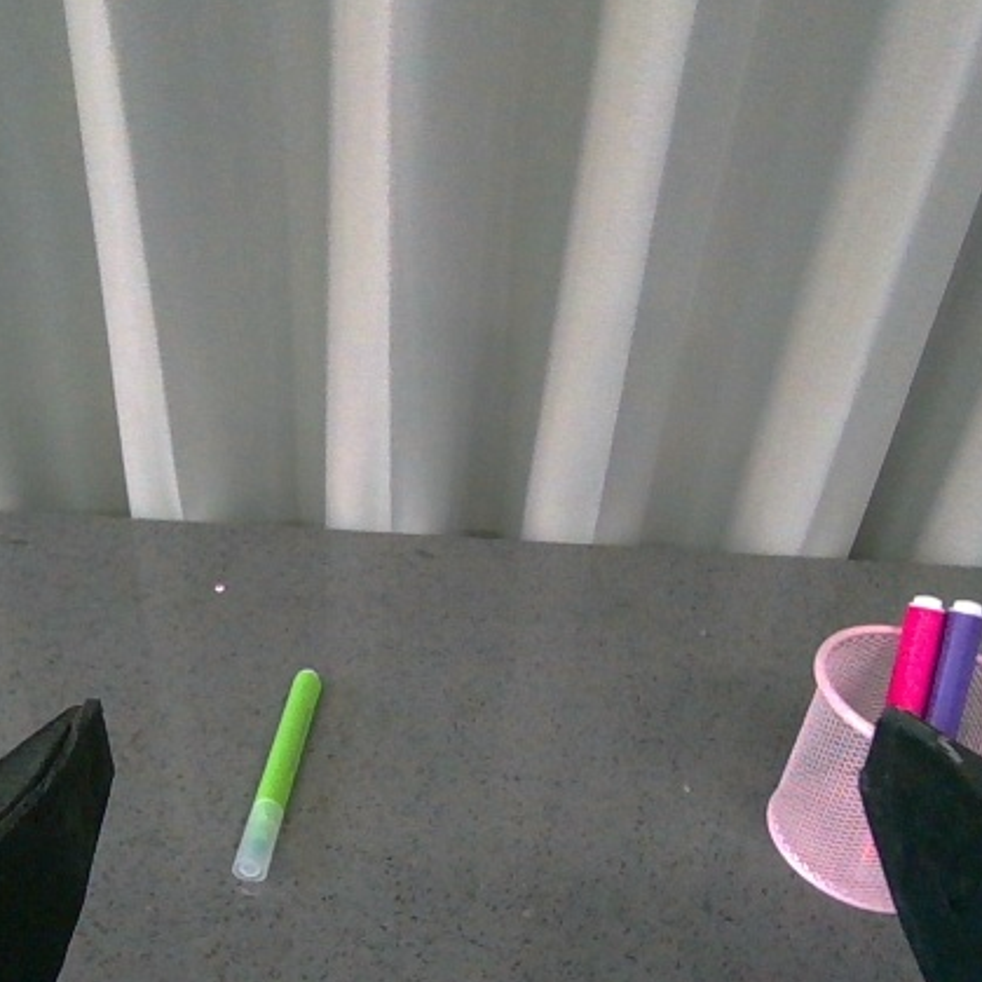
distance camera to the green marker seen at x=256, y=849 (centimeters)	42.6
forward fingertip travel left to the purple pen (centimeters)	23.6
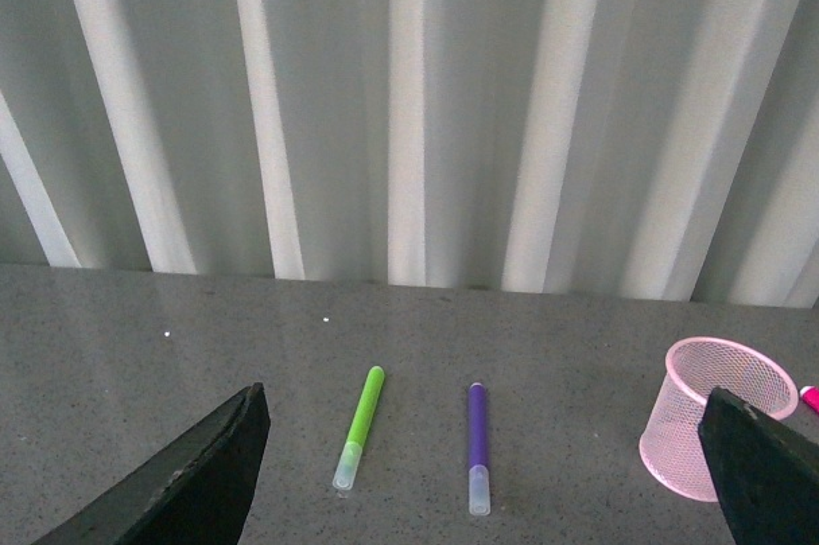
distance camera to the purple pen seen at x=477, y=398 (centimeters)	49.3
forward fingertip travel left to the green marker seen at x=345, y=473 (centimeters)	21.9
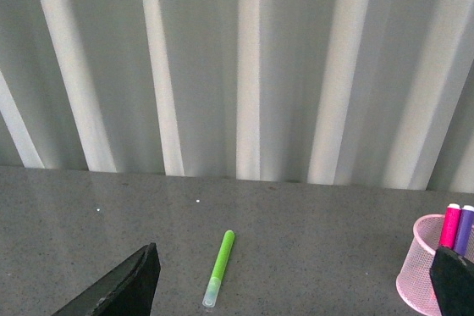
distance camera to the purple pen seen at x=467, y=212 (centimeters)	37.4
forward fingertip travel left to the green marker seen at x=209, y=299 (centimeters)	21.8
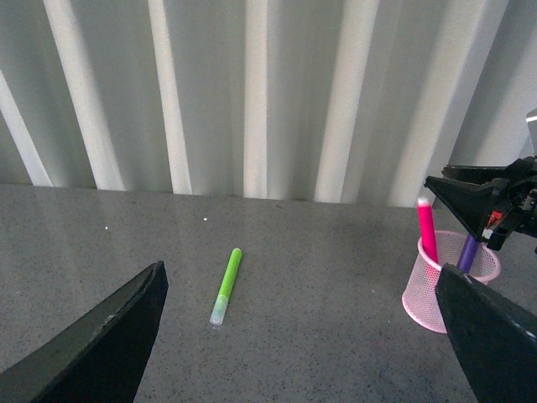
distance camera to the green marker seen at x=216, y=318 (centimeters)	41.9
